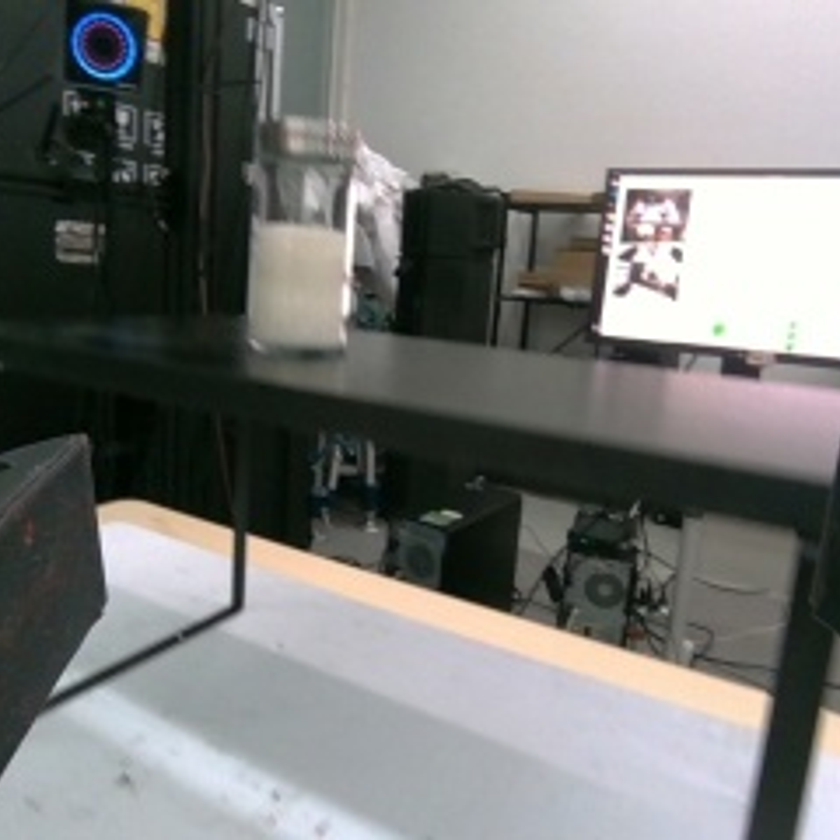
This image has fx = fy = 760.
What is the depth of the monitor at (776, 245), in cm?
140.9
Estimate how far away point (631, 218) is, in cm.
154.0
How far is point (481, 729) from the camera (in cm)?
44.0
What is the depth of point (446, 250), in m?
2.492
